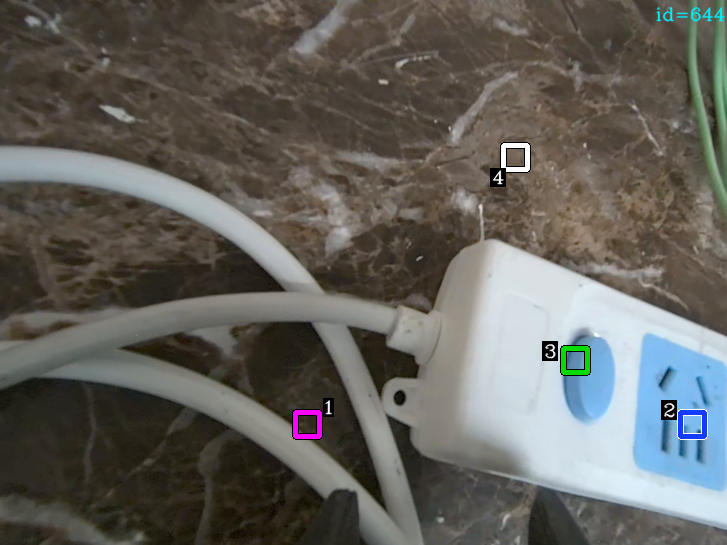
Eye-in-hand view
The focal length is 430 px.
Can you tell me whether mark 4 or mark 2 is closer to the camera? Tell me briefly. Measured from the camera, the closer of mark 4 and mark 2 is mark 2.
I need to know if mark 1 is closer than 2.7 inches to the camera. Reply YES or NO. NO
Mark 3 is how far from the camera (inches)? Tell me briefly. Mark 3 sits 3.9 inches from the camera.
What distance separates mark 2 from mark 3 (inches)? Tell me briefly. Between mark 2 and mark 3, the distance is 1.7 inches.
